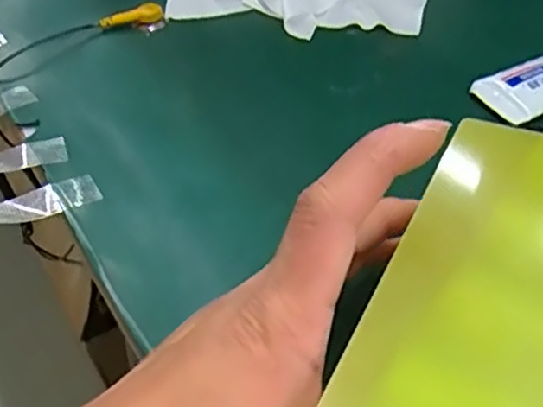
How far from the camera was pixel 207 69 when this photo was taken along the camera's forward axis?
420 mm

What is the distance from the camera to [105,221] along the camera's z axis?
0.313m

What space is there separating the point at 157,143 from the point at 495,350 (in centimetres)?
22.3

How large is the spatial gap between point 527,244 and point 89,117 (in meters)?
0.251

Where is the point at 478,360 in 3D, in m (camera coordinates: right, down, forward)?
(0.054, 0.041, 0.185)

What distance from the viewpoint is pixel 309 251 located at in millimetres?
195

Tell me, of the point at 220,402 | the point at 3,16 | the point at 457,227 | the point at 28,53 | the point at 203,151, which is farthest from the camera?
the point at 3,16

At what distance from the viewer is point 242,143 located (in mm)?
382

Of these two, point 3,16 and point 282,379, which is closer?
point 282,379

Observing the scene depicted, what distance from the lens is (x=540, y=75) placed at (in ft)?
1.192

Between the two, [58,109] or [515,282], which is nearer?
[515,282]

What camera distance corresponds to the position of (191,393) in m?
0.186

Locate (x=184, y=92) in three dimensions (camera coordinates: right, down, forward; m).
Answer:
(-0.052, -0.067, 0.404)

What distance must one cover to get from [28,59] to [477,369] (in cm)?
33.8

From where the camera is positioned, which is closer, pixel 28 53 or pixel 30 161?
pixel 30 161

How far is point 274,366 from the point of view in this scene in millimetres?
187

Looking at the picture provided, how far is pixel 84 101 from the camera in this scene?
389 mm

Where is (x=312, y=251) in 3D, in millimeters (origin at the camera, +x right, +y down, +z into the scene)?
(12, 14, 196)

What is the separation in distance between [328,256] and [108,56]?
27.8cm

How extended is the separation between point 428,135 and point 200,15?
0.282 metres

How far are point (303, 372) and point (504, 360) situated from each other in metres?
0.053

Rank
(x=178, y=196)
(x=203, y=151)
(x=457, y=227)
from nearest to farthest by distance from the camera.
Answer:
(x=457, y=227) < (x=178, y=196) < (x=203, y=151)

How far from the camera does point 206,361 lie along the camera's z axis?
0.192 meters
